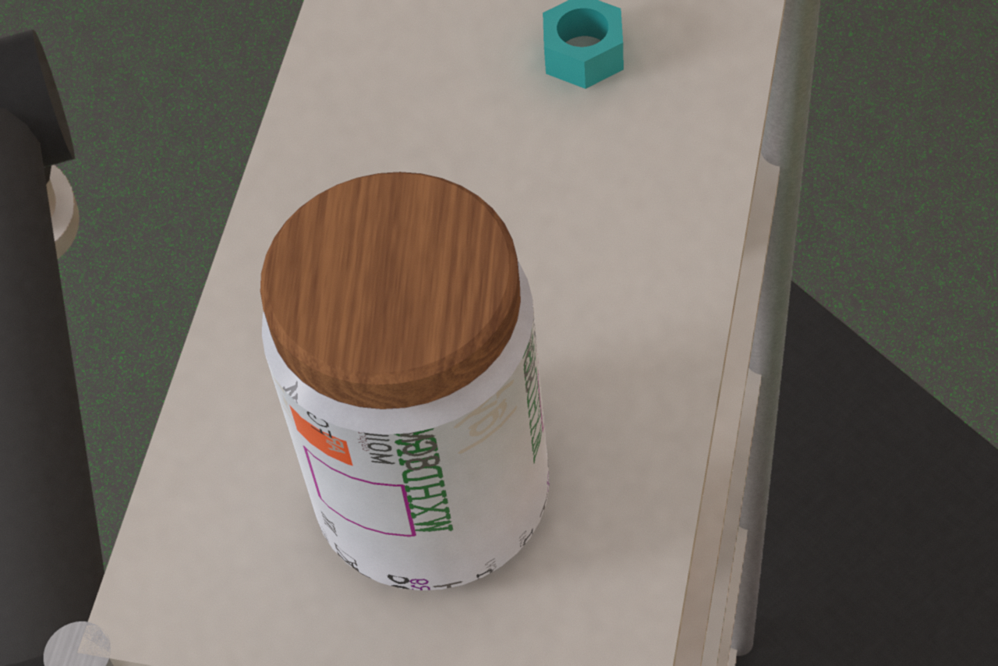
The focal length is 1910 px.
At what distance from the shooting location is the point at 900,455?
4.293 ft

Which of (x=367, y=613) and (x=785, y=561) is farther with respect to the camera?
(x=785, y=561)

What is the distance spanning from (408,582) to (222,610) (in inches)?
2.12

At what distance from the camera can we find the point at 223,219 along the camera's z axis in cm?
250.2

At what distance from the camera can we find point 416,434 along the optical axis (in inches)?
17.87

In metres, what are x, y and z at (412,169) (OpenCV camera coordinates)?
(-0.028, -0.052, 0.612)

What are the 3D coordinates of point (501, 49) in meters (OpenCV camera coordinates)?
(0.001, -0.094, 0.637)

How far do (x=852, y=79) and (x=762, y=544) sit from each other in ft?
5.085

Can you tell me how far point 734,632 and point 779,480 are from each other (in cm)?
13.8

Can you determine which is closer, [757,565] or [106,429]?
[757,565]

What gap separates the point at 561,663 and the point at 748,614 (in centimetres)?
68.9

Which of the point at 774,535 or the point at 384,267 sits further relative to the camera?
the point at 774,535

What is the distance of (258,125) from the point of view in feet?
8.481

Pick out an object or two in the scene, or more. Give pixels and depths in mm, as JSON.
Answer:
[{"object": "nut", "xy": [583, 59], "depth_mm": 614}]

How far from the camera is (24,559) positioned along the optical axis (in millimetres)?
817

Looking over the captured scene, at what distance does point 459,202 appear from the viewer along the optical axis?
46.4 cm

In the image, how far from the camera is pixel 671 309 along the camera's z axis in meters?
0.576

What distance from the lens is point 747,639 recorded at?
1218 mm
